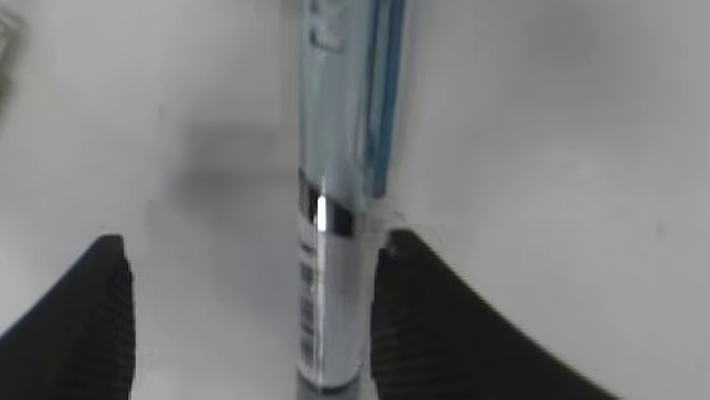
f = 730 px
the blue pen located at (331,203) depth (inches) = 5
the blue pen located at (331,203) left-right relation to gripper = right
